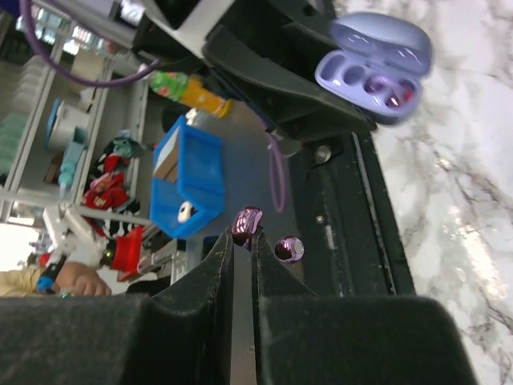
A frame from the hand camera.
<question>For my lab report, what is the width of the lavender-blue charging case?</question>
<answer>About 55 mm.</answer>
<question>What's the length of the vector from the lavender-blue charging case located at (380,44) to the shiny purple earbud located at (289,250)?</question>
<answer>That's roughly 119 mm.</answer>
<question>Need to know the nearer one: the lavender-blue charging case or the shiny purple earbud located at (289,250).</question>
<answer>The shiny purple earbud, by the look of it.</answer>
